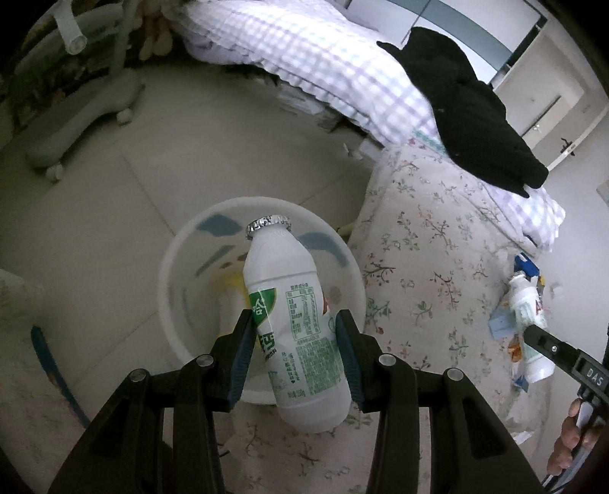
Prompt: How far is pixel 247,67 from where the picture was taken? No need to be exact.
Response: 789mm.

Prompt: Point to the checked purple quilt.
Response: 324,57

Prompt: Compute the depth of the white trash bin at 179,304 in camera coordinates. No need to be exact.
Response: 182mm.

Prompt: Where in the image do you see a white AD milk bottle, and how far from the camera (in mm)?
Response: 293,315, 101mm

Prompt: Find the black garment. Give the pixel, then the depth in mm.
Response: 464,110, 318mm

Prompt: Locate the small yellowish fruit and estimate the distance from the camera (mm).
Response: Not in this picture.

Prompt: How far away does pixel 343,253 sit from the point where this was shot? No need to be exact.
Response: 228mm.

